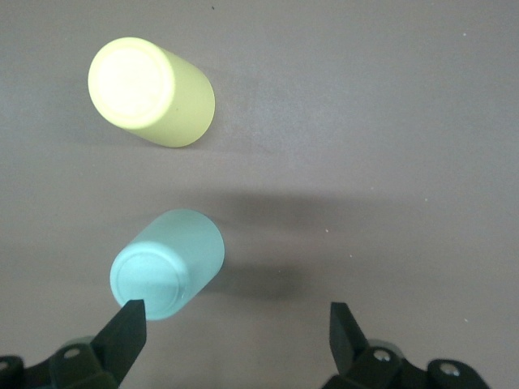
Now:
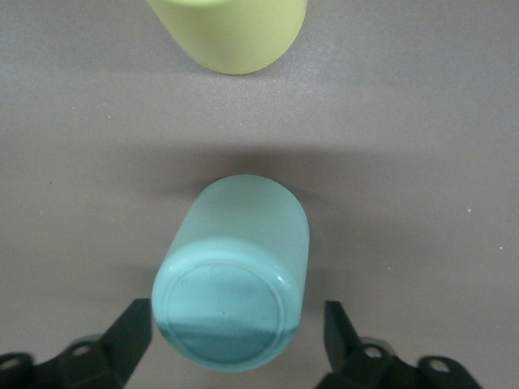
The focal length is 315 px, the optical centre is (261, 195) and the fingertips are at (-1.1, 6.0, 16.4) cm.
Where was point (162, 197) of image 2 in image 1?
[128, 223]
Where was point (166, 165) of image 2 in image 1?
[131, 203]
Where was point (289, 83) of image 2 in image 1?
[207, 152]
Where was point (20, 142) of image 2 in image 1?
[39, 188]
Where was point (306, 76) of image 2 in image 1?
[217, 148]
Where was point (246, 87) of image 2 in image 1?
[181, 154]
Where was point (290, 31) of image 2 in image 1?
[205, 123]
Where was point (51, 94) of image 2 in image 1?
[61, 159]
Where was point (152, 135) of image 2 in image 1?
[122, 184]
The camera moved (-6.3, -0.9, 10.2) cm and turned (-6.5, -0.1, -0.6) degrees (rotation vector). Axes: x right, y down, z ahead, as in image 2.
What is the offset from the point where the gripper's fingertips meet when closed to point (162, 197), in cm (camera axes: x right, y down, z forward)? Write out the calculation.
Same point in image 1: (128, 223)
Lens distortion: small
With the camera's turn undone = (128, 223) rotated by (6.5, 0.1, 0.6) degrees = (129, 186)
Disparity in x = 129 - 162 = -33 px
Pixels from centre = 129 - 261 = -132 px
Depth = (focal length * move right - pixels from centre * move ahead) / disparity = (315 * (-6.3) - (-132) * 10.2) / (-33) = (-1984.5 - (-1346.4)) / (-33) = -638.1 / (-33) = 19.3 cm
Right of the camera = (x - centre x) * depth / focal length = (162 - 261) * 19.3 / 315 = -6.1 cm
Down from the camera = (y - centre y) * depth / focal length = (197 - 195) * 19.3 / 315 = 0.1 cm
From the fingertips = (right, down, depth) - fingertips = (-6.1, 0.1, 19.3) - (-1.1, 6.0, 16.4) = (-5.0, -5.9, 2.9) cm
Between the fingers? no
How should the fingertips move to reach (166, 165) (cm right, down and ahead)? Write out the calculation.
Same point in image 1: (131, 203)
Lens distortion: small
With the camera's turn undone = (131, 203) rotated by (6.5, 0.1, 0.6) degrees = (131, 166)
Disparity in x = 131 - 166 = -35 px
Pixels from centre = 131 - 261 = -130 px
Depth = (focal length * move right - pixels from centre * move ahead) / disparity = (315 * (-6.3) - (-130) * 10.2) / (-35) = (-1984.5 - (-1326)) / (-35) = -658.5 / (-35) = 18.8 cm
Right of the camera = (x - centre x) * depth / focal length = (166 - 261) * 18.8 / 315 = -5.7 cm
Down from the camera = (y - centre y) * depth / focal length = (165 - 195) * 18.8 / 315 = -1.8 cm
From the fingertips = (right, down, depth) - fingertips = (-5.7, -1.8, 18.8) - (-1.1, 6.0, 16.4) = (-4.6, -7.8, 2.4) cm
Between the fingers? no
